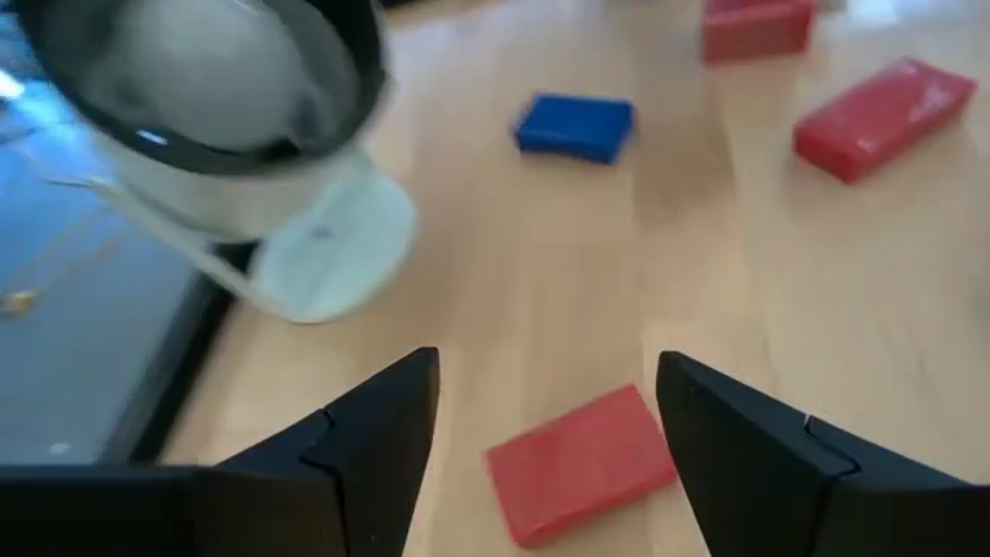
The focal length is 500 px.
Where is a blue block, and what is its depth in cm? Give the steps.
Location: (577, 126)
Edges: (516, 124), (629, 133)
Span in pixels = √((629 − 516)² + (133 − 124)²) = 113 px
Real span ≈ 6.5 cm
Distance from the camera = focal length × real span / span in pixels = 500 × 6.5 / 113 = 28.8 cm
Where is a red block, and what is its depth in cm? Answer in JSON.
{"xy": [582, 463], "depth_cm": 17.3}
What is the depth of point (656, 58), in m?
0.31
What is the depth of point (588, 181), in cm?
27.0
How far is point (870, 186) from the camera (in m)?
0.21
